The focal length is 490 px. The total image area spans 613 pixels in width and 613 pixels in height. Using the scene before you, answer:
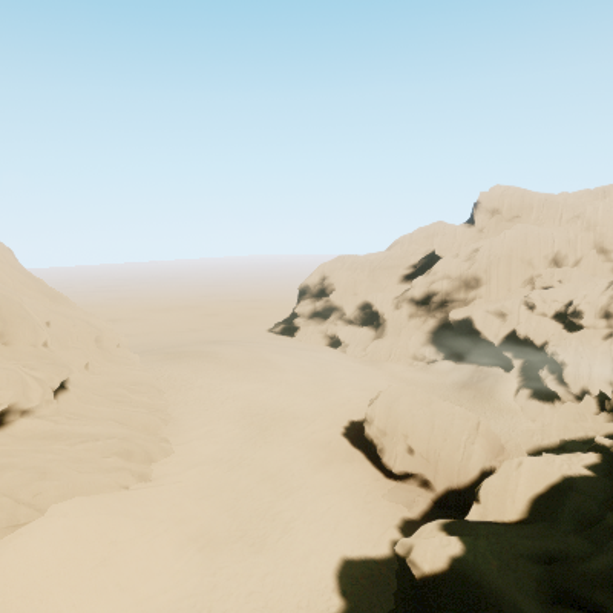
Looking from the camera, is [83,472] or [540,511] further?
[83,472]

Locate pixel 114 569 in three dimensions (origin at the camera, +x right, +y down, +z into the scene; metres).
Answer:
(-8.21, 11.14, 20.84)

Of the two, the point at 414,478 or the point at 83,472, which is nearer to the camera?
the point at 83,472

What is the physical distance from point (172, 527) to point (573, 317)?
48.0m

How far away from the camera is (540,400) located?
48.1 metres

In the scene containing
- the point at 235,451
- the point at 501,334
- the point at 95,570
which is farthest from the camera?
the point at 501,334

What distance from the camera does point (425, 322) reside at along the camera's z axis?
2938 inches

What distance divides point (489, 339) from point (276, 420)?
1371 inches

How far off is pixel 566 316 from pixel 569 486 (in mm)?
50974

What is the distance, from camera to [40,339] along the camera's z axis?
2640 cm

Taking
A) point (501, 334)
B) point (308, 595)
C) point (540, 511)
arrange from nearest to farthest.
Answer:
point (540, 511), point (308, 595), point (501, 334)

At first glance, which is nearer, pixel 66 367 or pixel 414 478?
pixel 66 367

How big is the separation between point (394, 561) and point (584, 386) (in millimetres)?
28775

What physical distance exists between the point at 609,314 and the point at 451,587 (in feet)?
167

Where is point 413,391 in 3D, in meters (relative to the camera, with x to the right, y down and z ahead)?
(8.11, 6.53, 38.42)

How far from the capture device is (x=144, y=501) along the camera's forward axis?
24.7 metres

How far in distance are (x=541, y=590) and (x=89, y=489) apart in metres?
20.0

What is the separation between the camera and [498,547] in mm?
9910

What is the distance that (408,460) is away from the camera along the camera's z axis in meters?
32.7

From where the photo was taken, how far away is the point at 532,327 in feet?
186

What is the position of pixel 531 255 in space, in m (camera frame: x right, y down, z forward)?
(30.94, -7.17, 69.20)

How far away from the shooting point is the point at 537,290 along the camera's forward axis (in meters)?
61.5

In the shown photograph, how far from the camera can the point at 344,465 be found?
3352 centimetres
